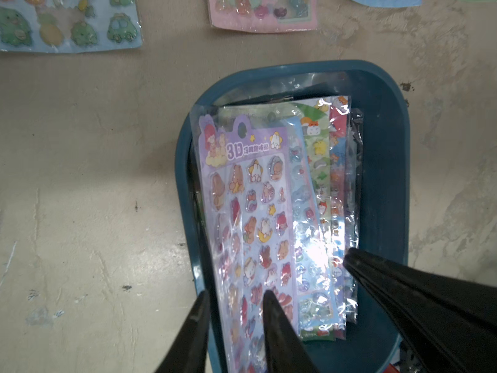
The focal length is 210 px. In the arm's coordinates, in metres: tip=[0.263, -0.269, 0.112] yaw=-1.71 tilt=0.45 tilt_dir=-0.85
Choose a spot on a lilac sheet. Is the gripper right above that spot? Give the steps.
Lilac sheet: pixel (256, 210)
Going straight down, the gripper lands at: (238, 299)
Error right in the image ~ 0.032 m
Error up in the image ~ 0.022 m
Image right, in the arm's axes = (cos(yaw), sin(yaw)) = (cos(-1.71), sin(-1.71)) = (-0.139, -0.990)
Image up, in the arm's axes = (-sin(yaw), cos(yaw)) = (0.990, -0.139)
Move = error right * image right + error up * image up = 0.032 * (-0.139, -0.990) + 0.022 * (0.990, -0.139) = (0.017, -0.035) m
Target = tip + move = (0.263, -0.269) + (0.017, -0.035) = (0.280, -0.304) m
Length of the move = sqrt(0.017**2 + (-0.035)**2) = 0.039 m
Lined up (within 0.02 m)? 0.039 >= 0.02, so no
